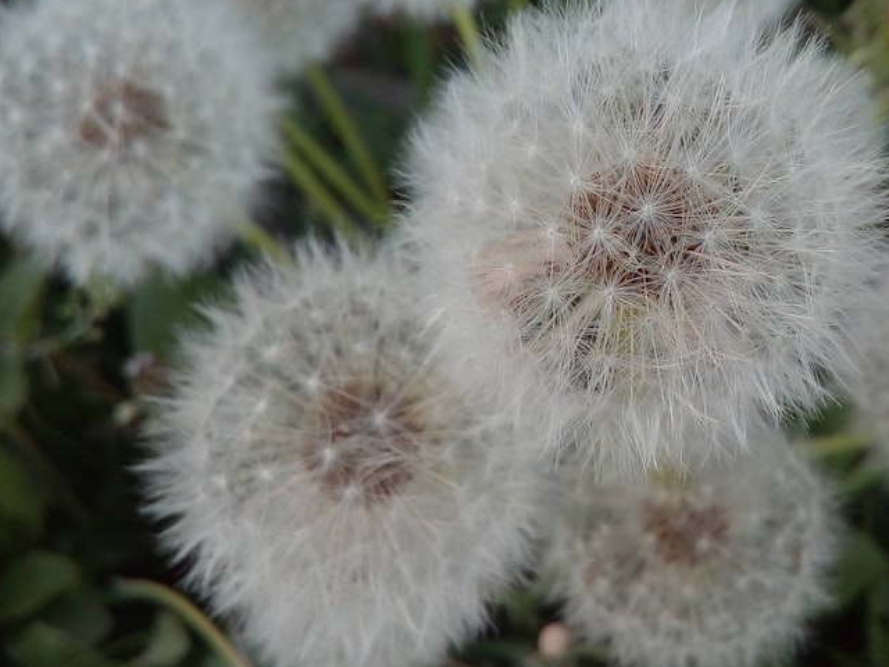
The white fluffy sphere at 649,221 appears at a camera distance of 136 millimeters.
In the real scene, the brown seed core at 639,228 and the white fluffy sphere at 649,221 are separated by 1 millimeter, point to point.
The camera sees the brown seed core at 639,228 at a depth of 136 millimeters.
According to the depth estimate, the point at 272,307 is 159 millimeters from the camera.
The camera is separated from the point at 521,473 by 149 millimeters.
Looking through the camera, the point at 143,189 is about 162 millimeters away.
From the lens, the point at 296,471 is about 151 millimeters away.
